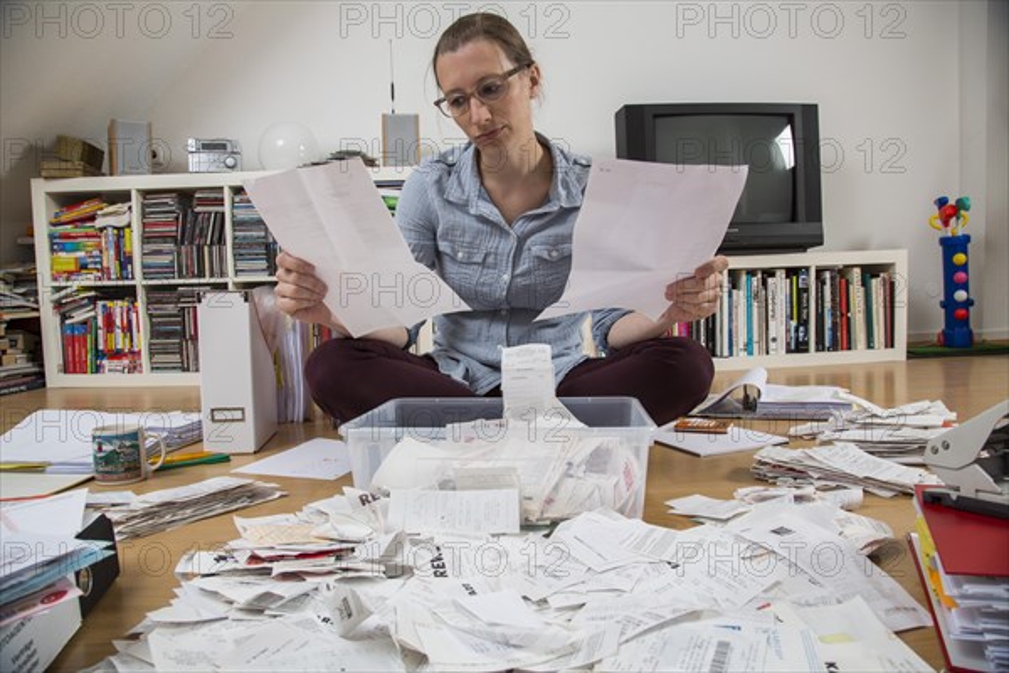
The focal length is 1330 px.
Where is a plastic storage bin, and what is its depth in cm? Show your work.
Location: (454, 411)
Edges: (340, 428), (653, 431)
Size in the image = √((653 - 340)² + (431 - 428)²) = 313 px
Actual size ≈ 43.2 cm
Distance = focal length × actual size / size in the image = 1330 × 43.2 / 313 = 183.6 cm
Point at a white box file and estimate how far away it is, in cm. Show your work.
Location: (234, 376)
Edges: (226, 291), (243, 451)
Size in the image = √((243 - 226)² + (451 - 291)²) = 161 px
Actual size ≈ 25.9 cm
Distance = focal length × actual size / size in the image = 1330 × 25.9 / 161 = 214.0 cm
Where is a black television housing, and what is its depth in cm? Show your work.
Location: (742, 143)
Edges: (626, 105), (821, 209)
Size in the image = √((821 - 626)² + (209 - 105)²) = 221 px
Actual size ≈ 56.1 cm
Distance = focal length × actual size / size in the image = 1330 × 56.1 / 221 = 337.6 cm
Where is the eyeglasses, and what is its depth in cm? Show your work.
Location: (480, 93)
Edges: (441, 111), (532, 64)
Size in the image = √((532 - 441)² + (111 - 64)²) = 102 px
Actual size ≈ 15.1 cm
Distance = focal length × actual size / size in the image = 1330 × 15.1 / 102 = 196.9 cm
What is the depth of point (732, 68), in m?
3.60
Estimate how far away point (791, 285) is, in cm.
339.7
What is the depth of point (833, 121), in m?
3.64
